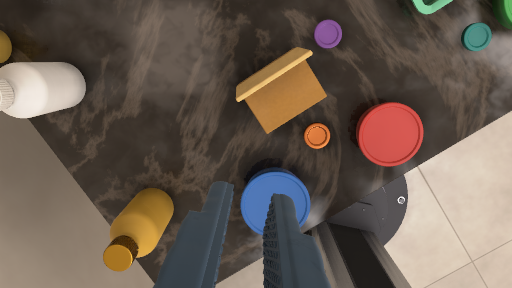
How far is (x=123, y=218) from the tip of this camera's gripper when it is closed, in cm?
36.4

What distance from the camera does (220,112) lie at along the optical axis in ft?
1.988

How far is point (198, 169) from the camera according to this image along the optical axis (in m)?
0.625

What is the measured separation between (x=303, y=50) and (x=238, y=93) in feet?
0.300

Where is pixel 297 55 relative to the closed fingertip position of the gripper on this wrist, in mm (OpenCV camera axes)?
(52, -136, 253)

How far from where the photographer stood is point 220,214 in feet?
0.528

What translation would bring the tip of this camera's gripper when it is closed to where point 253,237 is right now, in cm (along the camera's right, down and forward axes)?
(0.0, 11.9, 44.3)

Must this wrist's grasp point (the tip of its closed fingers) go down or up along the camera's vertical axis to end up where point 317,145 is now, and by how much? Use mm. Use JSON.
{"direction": "up", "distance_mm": 32}

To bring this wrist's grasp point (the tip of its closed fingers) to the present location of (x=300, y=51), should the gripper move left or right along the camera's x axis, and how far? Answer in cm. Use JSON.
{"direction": "right", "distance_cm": 5.7}

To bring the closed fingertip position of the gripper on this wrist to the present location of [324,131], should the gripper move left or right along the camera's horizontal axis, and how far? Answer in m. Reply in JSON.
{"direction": "right", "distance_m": 0.108}

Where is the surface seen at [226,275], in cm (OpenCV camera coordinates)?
(-4.9, 22.0, 66.3)

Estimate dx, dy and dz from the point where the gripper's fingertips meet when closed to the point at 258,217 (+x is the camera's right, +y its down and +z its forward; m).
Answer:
(0.008, 0.076, 0.390)

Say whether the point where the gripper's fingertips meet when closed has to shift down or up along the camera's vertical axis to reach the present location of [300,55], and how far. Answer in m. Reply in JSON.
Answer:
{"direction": "up", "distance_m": 0.133}

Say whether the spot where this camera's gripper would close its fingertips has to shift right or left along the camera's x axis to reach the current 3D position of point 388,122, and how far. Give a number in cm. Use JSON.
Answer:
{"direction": "right", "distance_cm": 19.5}

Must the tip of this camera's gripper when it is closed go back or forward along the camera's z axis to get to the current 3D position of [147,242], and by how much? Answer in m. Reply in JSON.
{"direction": "forward", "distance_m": 0.313}

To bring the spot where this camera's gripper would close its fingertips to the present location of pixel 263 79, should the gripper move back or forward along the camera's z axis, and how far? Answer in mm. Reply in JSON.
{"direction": "forward", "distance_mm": 244}

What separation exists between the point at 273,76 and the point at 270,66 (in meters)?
0.077

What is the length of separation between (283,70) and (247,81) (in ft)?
0.289

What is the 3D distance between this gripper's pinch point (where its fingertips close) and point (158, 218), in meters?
0.376

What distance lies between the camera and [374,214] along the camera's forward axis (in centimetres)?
130.3
